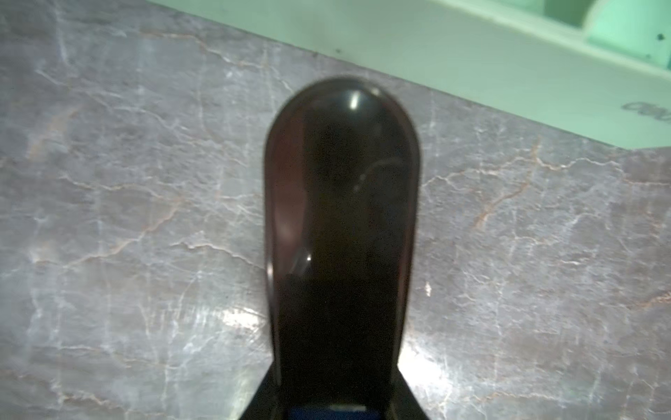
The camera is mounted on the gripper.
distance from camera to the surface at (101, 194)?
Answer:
Maybe 3.7 inches.
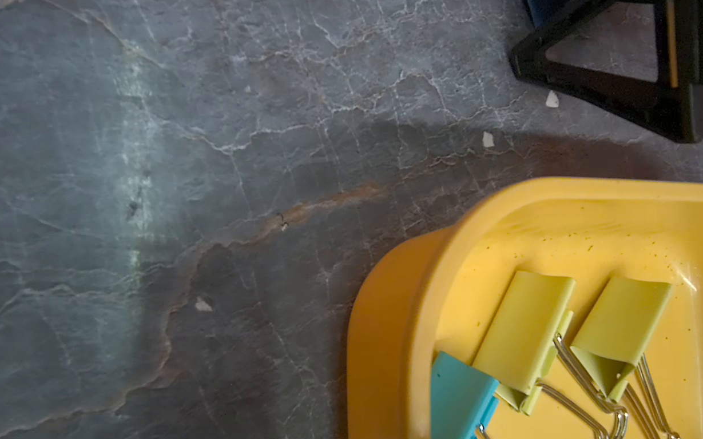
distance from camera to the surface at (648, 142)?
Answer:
Maybe 9.5 inches.
